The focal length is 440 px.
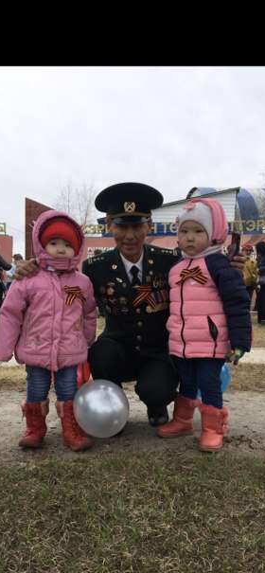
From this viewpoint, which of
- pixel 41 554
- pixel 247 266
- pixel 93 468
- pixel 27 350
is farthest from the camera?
pixel 247 266

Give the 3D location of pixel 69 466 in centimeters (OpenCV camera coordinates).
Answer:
(-32, 90, 217)

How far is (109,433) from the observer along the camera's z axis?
2419mm

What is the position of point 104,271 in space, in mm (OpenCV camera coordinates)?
(-181, -97, 2893)

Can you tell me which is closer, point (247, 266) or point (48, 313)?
point (48, 313)

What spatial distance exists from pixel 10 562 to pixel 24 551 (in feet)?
0.20

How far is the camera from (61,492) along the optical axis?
6.26 feet

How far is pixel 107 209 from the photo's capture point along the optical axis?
2.87m

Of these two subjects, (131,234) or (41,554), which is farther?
(131,234)

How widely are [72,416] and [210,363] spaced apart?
34.2 inches

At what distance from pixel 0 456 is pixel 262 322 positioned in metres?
7.54

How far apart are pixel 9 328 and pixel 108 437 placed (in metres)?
0.85

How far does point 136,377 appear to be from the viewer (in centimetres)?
298

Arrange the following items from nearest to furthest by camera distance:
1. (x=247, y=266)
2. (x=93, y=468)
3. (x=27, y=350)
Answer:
(x=93, y=468)
(x=27, y=350)
(x=247, y=266)

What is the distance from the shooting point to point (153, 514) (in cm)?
171

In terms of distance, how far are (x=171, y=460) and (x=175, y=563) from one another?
0.85m

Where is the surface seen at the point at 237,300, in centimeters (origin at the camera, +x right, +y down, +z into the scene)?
(58, 8, 247)

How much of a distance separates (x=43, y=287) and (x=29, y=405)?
70 cm

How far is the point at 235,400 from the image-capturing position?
3596 millimetres

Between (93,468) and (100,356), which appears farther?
(100,356)

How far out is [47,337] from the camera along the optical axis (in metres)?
2.52

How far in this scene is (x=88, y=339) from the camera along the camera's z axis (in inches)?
112

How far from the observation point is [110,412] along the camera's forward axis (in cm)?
236
